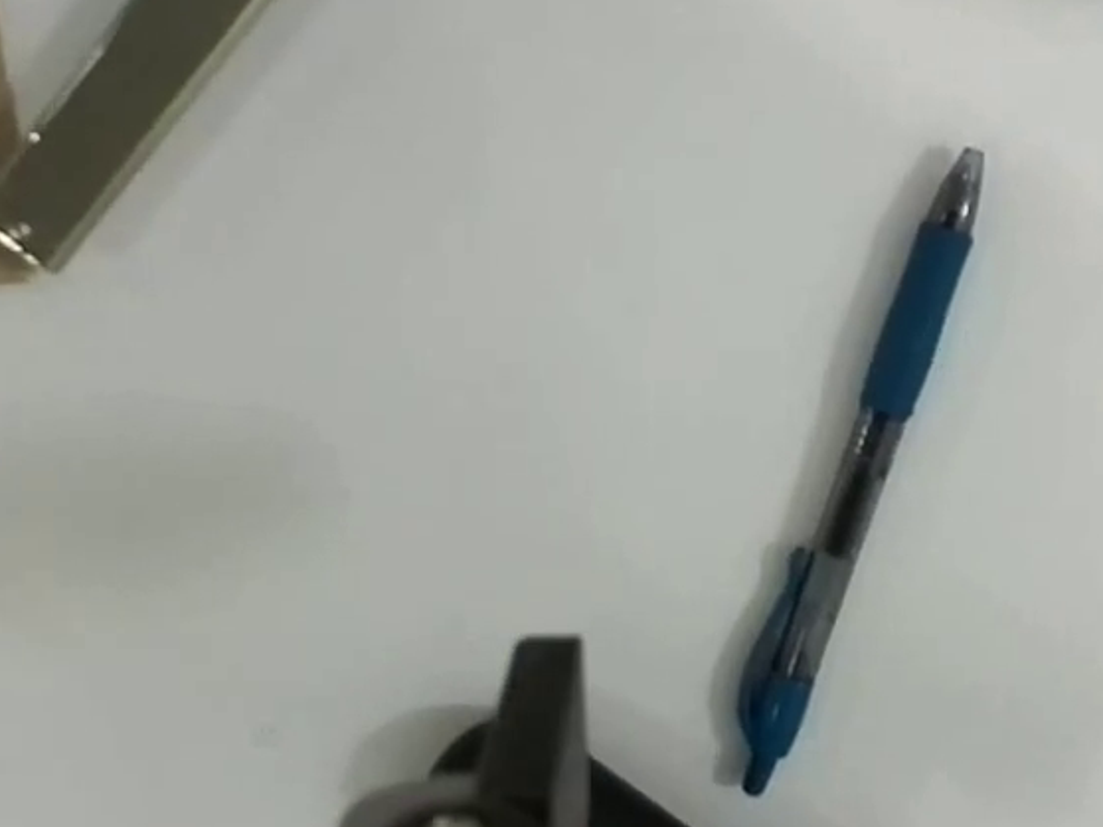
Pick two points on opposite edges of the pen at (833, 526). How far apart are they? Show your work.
Actual span ≈ 14.3 cm
Edge pixels: (741, 782), (969, 150)
Span in pixels = √((969 − 741)² + (782 − 150)²) = 672 px
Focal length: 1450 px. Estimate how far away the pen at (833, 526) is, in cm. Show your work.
Depth = focal length × actual span ÷ span in pixels = 1450 × 14.3 ÷ 672 = 30.9 cm
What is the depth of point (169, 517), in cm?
29.5
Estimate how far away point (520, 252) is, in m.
0.286
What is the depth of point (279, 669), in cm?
30.6
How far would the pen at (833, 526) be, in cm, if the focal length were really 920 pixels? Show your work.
Depth = focal length × actual span ÷ span in pixels = 920 × 14.3 ÷ 672 = 19.6 cm
